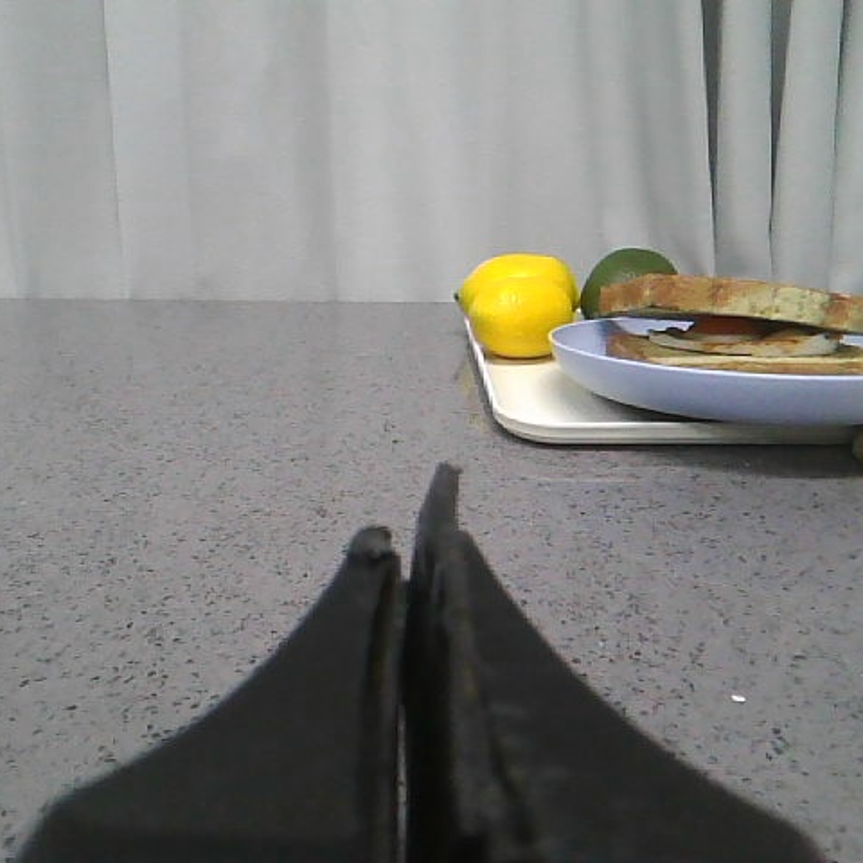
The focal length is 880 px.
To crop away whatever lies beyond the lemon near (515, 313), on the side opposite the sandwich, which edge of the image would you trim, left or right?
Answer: Left
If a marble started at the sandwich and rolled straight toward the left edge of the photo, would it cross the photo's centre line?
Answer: Yes
